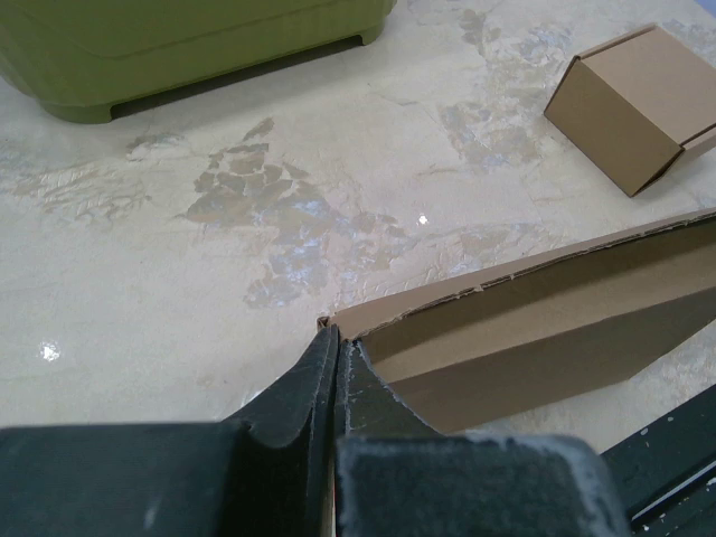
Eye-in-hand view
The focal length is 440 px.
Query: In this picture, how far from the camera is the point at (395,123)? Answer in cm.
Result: The camera is 38.0 centimeters from the point at (395,123).
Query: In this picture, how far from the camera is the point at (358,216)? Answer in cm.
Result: That's 33.4 centimeters.
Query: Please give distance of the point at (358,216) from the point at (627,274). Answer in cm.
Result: Around 20.1 centimeters, point to point.
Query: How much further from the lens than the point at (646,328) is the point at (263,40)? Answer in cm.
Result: I'd say 16.6 centimeters.
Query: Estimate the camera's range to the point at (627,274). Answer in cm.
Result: Maybe 17.0 centimeters.
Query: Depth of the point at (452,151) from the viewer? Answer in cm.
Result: Roughly 37.1 centimeters.
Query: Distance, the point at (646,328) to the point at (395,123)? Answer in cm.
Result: About 26.4 centimeters, straight-line.
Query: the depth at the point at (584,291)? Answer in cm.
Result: 16.6 centimeters or so.
